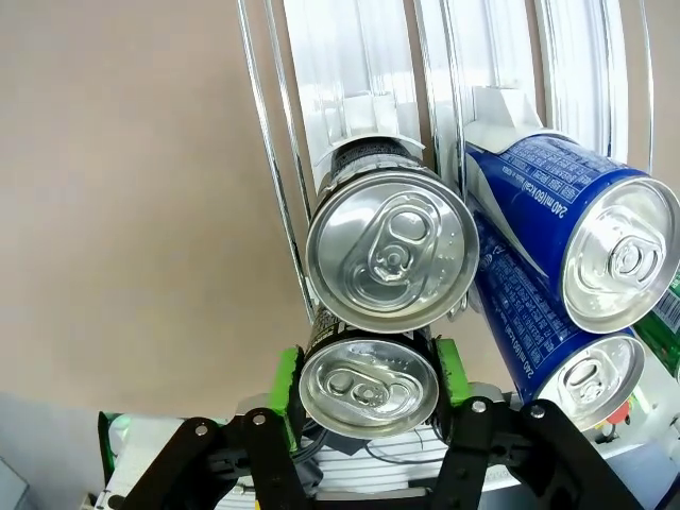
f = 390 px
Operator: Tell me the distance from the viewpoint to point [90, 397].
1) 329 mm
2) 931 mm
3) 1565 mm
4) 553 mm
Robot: 1)
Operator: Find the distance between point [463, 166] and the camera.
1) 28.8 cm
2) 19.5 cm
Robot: 2)
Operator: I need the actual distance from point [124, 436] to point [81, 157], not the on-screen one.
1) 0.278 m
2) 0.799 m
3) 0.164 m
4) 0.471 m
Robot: 4)
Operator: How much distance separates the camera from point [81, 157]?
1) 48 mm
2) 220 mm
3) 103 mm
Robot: 2)
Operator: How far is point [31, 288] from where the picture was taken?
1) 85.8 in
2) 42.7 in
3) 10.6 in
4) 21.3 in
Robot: 3)
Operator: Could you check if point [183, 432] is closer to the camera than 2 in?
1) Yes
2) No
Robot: 2)
